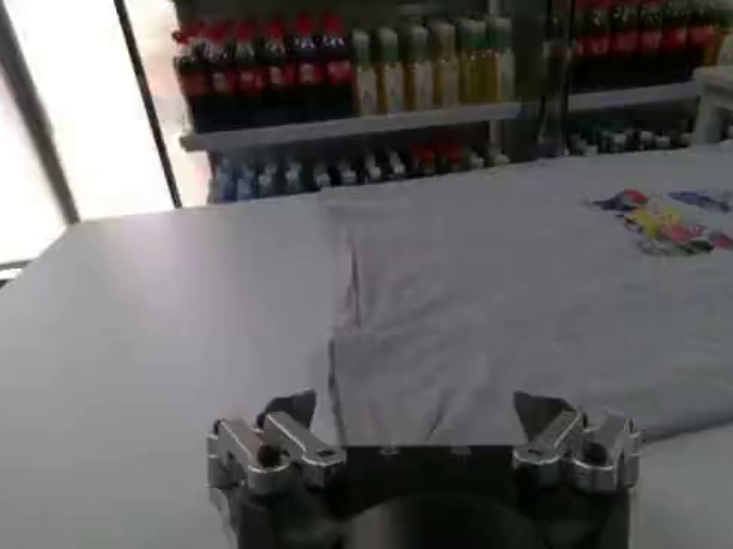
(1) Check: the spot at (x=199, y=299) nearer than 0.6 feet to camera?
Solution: no
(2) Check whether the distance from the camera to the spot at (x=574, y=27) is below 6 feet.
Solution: yes
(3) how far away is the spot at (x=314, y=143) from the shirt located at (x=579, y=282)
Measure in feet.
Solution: 4.1
